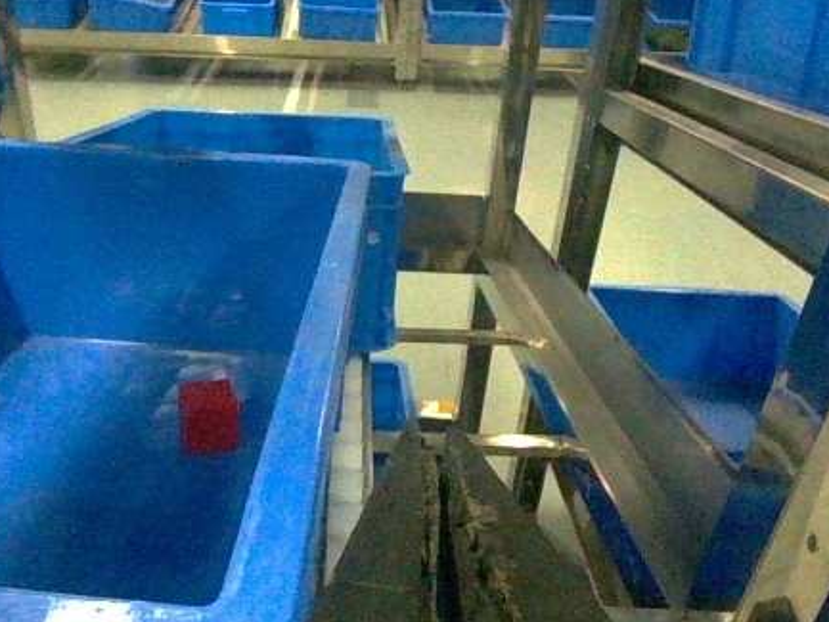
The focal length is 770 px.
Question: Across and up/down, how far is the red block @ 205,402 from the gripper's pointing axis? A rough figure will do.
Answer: To center the red block @ 205,402 on the tool axis, the gripper moves 117 millimetres to the left and 258 millimetres down.

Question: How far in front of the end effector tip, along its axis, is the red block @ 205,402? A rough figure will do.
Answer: Depth-wise, along the approach, the red block @ 205,402 lies in front of the fingers by 317 millimetres.

